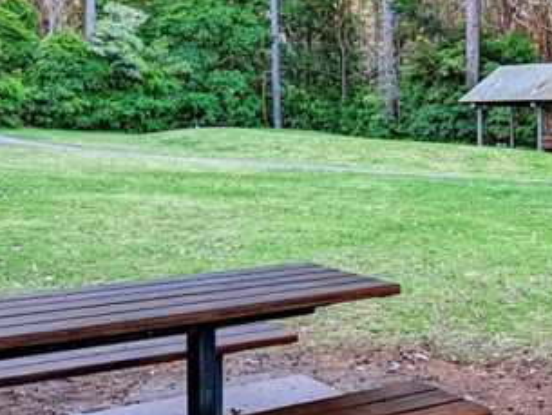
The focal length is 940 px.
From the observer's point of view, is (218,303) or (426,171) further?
(426,171)

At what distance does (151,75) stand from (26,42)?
4870 millimetres

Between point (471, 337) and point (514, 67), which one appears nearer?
point (471, 337)

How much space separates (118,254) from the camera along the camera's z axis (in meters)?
8.14

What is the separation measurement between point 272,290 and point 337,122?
38.0 metres

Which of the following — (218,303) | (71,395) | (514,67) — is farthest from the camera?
(514,67)

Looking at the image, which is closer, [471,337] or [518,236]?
[471,337]

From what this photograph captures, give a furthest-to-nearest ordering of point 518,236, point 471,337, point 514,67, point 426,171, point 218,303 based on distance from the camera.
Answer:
point 514,67
point 426,171
point 518,236
point 471,337
point 218,303

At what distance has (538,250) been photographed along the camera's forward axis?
8.84 meters

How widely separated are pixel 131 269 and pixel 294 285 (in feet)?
14.6

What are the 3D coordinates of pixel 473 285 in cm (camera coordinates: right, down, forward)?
(147, 58, 703)

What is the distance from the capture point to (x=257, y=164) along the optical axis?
2131cm

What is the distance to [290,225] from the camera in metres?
10.3

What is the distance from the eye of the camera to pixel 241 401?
4.12m

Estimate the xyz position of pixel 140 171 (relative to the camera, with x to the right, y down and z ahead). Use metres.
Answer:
(-2.61, -0.69, 18.02)

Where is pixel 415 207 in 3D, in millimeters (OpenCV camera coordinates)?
(1854, 7, 12608)

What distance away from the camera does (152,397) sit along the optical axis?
14.2ft

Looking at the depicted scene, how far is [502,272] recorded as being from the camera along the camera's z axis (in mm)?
7614

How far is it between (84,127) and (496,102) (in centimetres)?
1521

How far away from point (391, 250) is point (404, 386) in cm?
568

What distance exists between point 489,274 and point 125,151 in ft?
58.1

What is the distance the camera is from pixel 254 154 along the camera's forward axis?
2414cm

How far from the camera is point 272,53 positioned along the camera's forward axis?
39779 mm
